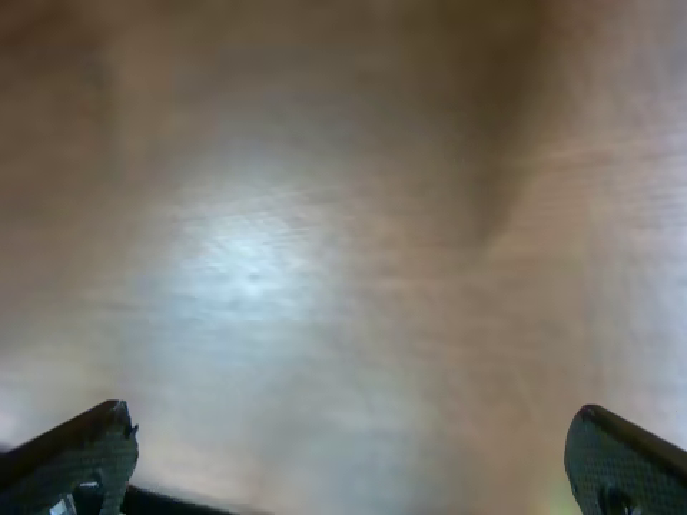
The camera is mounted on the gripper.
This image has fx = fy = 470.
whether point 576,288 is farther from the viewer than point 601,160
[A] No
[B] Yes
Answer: B
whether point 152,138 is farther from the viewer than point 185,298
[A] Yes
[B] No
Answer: B
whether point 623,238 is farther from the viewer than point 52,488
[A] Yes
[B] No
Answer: A
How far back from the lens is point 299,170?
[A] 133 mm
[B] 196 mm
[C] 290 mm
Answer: A
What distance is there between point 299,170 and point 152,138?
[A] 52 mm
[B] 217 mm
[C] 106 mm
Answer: A
